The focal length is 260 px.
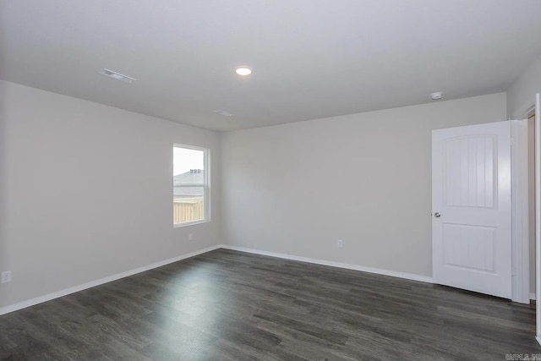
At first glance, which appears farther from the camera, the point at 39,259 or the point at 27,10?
the point at 39,259

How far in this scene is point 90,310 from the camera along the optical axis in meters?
2.85

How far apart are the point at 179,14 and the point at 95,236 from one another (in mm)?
3207

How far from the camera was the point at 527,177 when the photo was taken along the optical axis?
2936 mm

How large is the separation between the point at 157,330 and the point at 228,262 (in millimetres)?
2122

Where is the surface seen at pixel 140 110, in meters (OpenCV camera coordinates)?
(-1.97, -1.06, 3.94)

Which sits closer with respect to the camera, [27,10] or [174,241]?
[27,10]

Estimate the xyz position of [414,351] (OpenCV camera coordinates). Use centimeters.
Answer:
(118, 140, 212)

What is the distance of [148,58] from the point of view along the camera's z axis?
2.31 m

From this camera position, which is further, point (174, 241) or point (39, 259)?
point (174, 241)

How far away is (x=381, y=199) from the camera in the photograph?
13.2ft

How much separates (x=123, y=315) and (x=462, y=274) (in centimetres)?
404

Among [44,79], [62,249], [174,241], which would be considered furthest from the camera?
[174,241]

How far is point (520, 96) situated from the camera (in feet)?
9.05

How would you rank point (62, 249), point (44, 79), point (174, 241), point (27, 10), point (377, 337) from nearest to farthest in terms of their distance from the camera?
point (27, 10)
point (377, 337)
point (44, 79)
point (62, 249)
point (174, 241)

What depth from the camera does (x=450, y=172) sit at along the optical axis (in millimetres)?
3410

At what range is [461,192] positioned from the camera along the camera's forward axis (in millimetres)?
3344

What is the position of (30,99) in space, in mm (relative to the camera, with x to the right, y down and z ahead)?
(-2754, -933, 2982)

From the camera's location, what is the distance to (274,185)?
5.03m

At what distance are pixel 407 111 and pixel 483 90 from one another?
0.88 metres

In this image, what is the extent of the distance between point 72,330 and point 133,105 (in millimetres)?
2768

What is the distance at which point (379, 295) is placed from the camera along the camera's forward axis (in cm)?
320

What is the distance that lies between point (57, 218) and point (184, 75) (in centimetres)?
241
